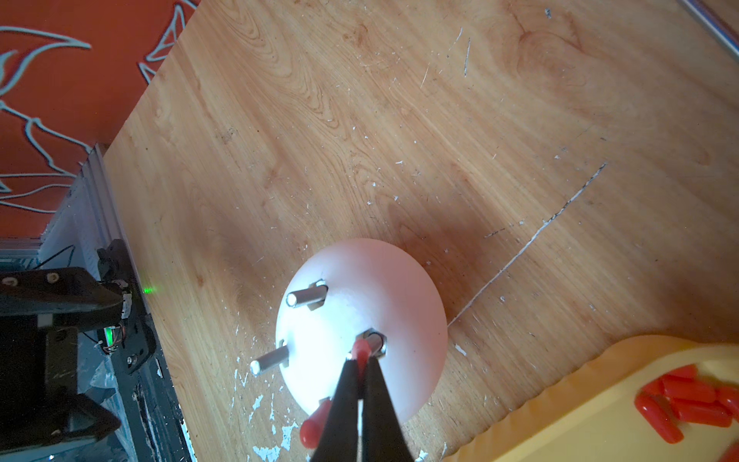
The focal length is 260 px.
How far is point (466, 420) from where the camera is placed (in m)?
0.211

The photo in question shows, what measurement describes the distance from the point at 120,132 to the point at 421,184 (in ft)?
1.901

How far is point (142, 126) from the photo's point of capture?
454 mm

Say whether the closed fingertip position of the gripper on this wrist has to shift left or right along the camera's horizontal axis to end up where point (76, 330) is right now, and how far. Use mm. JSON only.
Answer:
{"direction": "left", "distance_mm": 220}

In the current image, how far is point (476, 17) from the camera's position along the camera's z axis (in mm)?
237

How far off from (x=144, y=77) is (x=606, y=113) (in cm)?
69.3

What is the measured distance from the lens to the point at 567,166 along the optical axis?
199 millimetres

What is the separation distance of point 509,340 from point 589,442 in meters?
0.072

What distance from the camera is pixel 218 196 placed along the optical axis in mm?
357

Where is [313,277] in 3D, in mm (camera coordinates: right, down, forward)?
(-28, 28, 151)

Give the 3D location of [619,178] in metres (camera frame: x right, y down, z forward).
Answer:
(0.186, -0.031, 0.186)

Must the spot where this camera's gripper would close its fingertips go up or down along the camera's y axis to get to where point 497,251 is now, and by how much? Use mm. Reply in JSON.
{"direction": "up", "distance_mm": 30}

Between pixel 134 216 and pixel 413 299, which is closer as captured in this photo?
pixel 413 299

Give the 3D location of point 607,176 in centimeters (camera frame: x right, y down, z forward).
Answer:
(18.0, -3.3, 18.8)

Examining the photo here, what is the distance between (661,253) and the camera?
0.569ft

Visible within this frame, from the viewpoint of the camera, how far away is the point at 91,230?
19.48 inches

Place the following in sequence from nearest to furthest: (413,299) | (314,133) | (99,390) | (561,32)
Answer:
(413,299), (561,32), (314,133), (99,390)

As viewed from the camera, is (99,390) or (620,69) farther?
(99,390)

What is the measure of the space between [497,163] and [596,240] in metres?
0.087

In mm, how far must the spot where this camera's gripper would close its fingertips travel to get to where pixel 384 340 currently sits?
36

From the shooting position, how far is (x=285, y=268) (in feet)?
0.981

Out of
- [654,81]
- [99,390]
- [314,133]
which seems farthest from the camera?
[99,390]

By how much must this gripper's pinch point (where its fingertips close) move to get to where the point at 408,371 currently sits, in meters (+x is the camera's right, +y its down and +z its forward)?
(0.024, 0.020, 0.039)

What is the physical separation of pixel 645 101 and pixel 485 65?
115 millimetres

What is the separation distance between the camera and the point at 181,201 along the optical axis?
0.390m

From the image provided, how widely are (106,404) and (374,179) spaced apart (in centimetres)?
55.5
